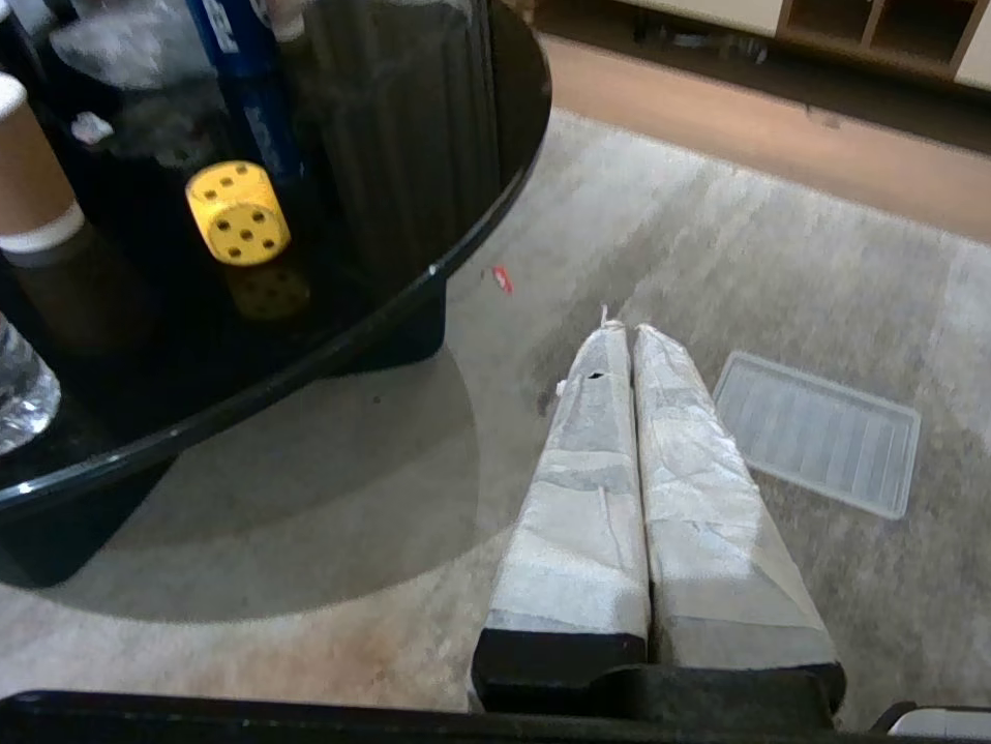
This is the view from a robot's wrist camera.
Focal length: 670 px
The span of the die at pixel 230,191 from edge to edge is 5.1 cm.
In the comparison between the die at pixel 230,191 and the pale rug, the closer to the camera is the die.
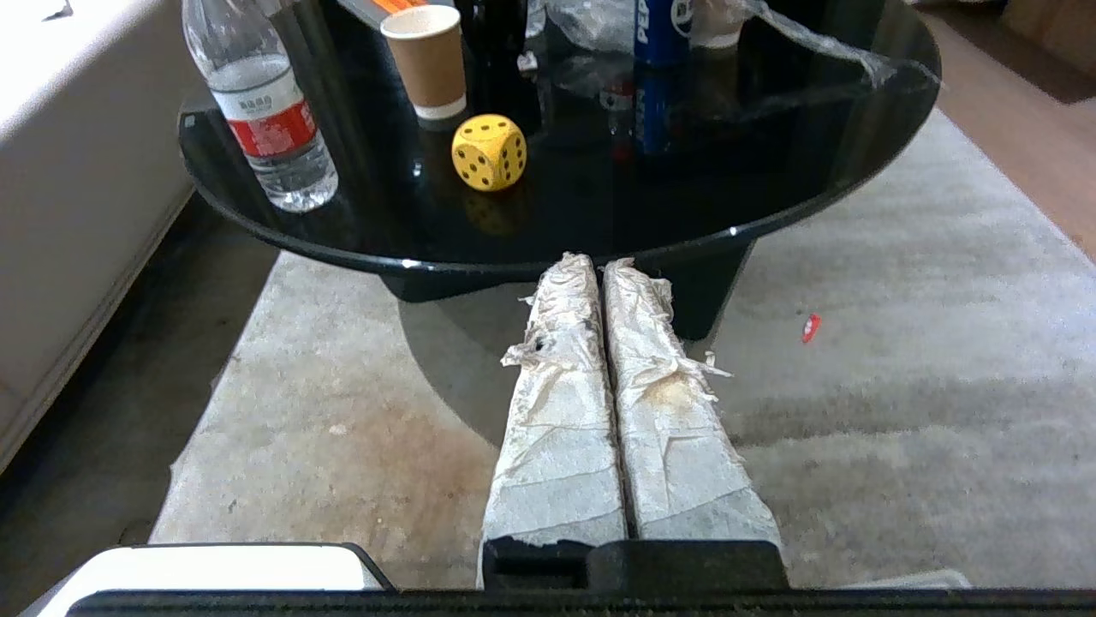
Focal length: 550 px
In the comparison between the die at pixel 489,140 and the pale rug, the closer to the camera is the die.
